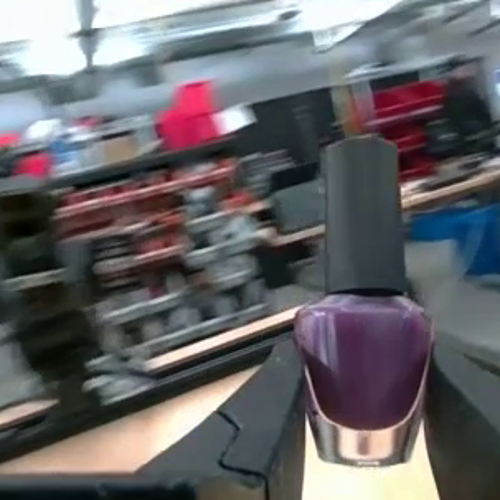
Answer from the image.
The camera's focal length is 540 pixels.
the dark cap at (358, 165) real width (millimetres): 14
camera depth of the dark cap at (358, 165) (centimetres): 10.0
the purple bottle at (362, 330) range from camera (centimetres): 9.3
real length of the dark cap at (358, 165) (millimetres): 30
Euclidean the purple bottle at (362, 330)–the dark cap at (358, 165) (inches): 1.2
